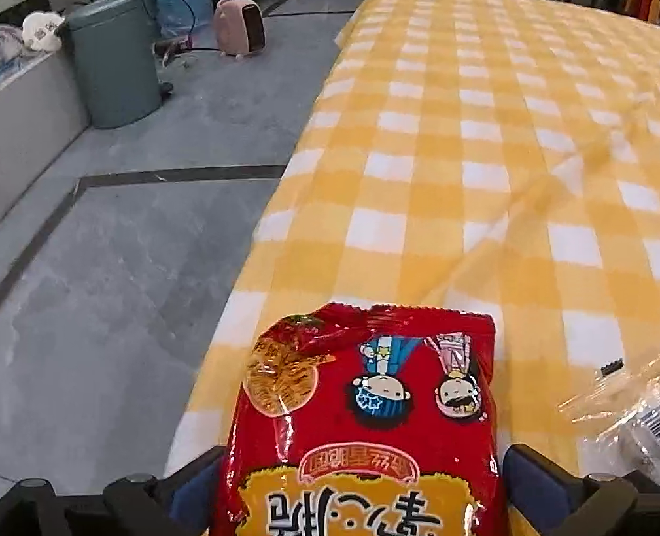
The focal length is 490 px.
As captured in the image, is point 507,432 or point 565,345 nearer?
point 507,432

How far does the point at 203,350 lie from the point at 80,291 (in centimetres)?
31.6

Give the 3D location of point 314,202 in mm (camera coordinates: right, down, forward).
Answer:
(-9, -35, 261)

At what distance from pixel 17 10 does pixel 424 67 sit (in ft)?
5.243

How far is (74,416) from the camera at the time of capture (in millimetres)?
633

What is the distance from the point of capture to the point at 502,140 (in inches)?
12.05

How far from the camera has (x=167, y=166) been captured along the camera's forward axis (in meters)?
1.139

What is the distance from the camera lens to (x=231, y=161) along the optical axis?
112.6 cm

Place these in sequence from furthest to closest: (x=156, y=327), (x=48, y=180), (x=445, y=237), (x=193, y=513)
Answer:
1. (x=48, y=180)
2. (x=156, y=327)
3. (x=445, y=237)
4. (x=193, y=513)

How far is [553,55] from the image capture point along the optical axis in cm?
46.1

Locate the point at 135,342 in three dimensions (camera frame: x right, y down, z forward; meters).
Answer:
(-0.314, 0.110, 0.732)

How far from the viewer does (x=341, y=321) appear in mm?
158

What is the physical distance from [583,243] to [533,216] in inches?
1.21

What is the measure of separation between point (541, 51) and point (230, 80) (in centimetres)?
128.2

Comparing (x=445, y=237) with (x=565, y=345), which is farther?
(x=445, y=237)

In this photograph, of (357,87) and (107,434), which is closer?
(357,87)

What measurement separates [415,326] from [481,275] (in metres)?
0.068

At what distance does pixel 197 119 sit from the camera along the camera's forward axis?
52.55 inches

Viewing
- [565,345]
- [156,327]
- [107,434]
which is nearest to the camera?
[565,345]

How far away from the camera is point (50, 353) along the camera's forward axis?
72.6cm

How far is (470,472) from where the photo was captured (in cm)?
12.1

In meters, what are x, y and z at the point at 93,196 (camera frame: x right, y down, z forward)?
(-0.575, -0.189, 1.083)

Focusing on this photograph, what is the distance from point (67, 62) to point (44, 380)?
104.7 cm
